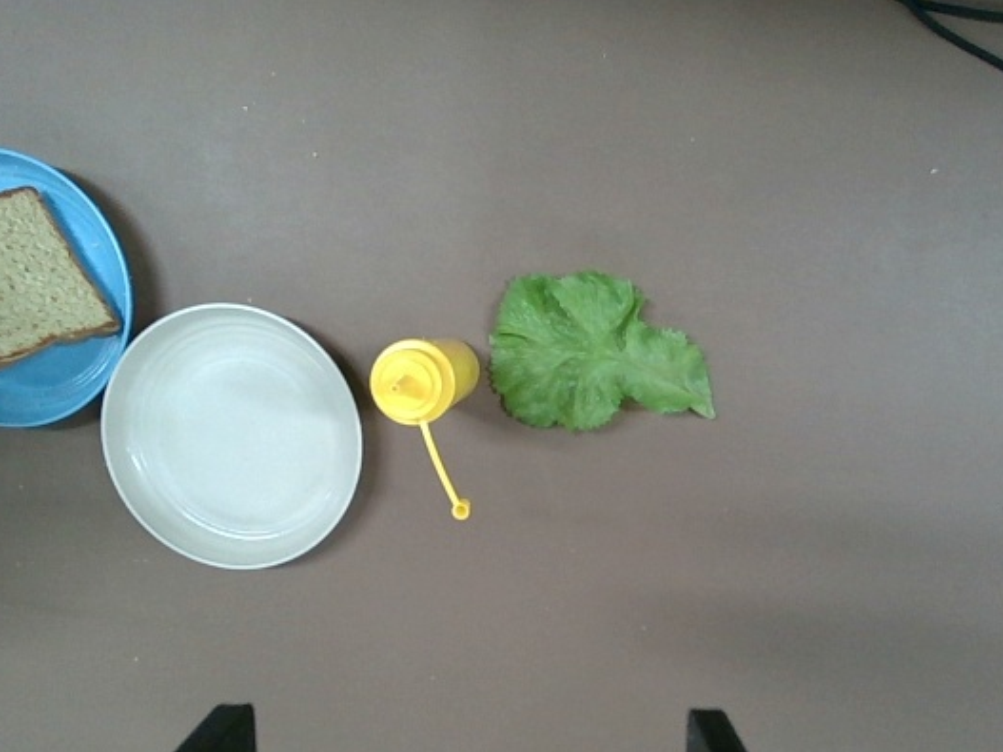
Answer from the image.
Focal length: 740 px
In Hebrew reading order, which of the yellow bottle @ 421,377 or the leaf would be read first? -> the leaf
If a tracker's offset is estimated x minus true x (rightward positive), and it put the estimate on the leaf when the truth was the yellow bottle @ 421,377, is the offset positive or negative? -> positive
